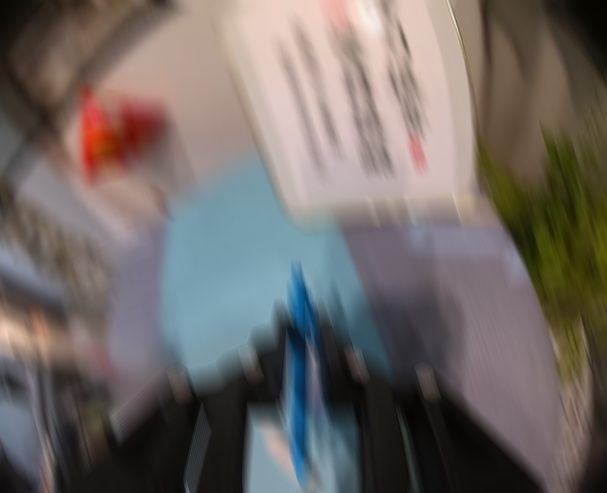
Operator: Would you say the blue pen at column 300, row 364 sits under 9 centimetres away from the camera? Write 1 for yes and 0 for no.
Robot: 0
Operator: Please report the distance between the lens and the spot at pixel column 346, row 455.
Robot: About 13.6 centimetres.
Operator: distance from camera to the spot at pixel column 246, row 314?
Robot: About 22.2 centimetres.
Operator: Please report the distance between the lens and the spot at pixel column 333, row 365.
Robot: About 7.7 centimetres.
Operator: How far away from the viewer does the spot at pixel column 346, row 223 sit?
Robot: About 22.3 centimetres.
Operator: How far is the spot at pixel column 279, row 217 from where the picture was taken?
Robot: About 25.7 centimetres.
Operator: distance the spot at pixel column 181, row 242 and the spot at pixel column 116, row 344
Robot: About 22.1 centimetres.
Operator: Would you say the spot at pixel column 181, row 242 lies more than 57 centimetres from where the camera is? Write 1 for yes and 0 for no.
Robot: 0
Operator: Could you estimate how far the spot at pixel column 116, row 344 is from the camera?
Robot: About 28.5 centimetres.
